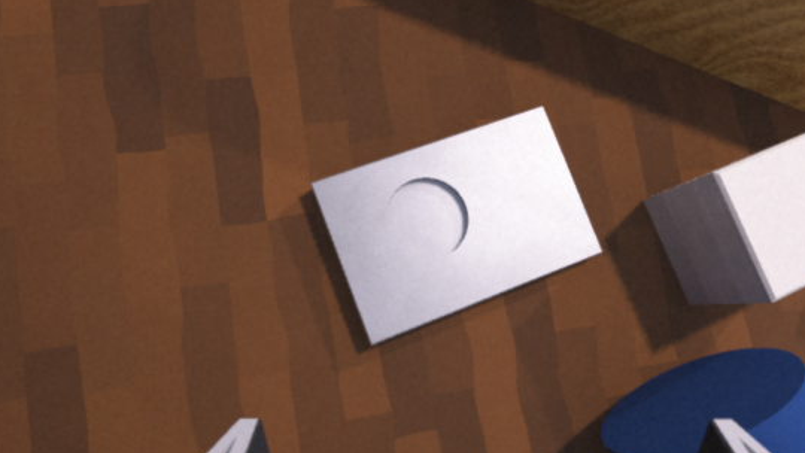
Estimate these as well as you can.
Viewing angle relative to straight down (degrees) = 10 deg
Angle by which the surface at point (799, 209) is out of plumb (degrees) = 90 deg
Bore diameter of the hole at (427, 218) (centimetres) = 3.2 cm
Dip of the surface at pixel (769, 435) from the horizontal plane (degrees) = 4 deg
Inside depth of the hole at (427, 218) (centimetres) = 0.4 cm
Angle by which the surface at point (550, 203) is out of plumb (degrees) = 90 deg
